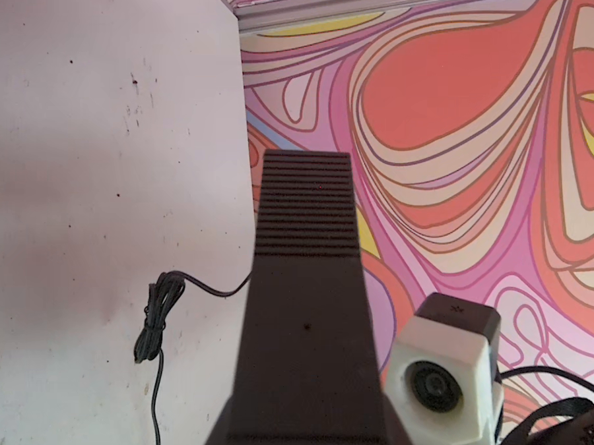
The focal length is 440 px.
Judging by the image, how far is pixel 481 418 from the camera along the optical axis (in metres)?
0.16

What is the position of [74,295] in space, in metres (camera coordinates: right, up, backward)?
(-0.138, -0.040, -0.284)

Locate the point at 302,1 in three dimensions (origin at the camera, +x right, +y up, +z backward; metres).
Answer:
(0.009, 0.330, -0.673)

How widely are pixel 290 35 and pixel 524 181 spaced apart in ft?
1.38

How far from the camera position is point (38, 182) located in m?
0.26

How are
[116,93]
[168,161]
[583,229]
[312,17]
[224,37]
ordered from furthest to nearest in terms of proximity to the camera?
[312,17]
[583,229]
[224,37]
[168,161]
[116,93]

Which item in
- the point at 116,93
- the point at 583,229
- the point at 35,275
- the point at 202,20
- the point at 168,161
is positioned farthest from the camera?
the point at 583,229

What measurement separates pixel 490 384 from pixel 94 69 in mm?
302

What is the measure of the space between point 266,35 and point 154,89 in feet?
1.23

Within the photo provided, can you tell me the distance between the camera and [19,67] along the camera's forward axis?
24.5 cm

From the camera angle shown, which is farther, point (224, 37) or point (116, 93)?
point (224, 37)

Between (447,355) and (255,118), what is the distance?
2.003 feet

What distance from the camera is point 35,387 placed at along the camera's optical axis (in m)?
0.25

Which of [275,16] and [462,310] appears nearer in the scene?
[462,310]

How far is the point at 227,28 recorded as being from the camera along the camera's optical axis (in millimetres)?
591

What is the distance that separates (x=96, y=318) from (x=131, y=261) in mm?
53

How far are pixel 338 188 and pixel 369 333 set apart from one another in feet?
0.13

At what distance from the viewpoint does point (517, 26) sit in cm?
63.2

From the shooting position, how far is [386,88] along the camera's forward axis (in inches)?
26.60

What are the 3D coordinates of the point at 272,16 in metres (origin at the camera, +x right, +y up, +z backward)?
(-0.039, 0.314, -0.689)

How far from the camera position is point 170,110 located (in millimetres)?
421

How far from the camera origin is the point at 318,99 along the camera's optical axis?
2.294ft

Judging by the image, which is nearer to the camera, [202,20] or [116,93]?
[116,93]
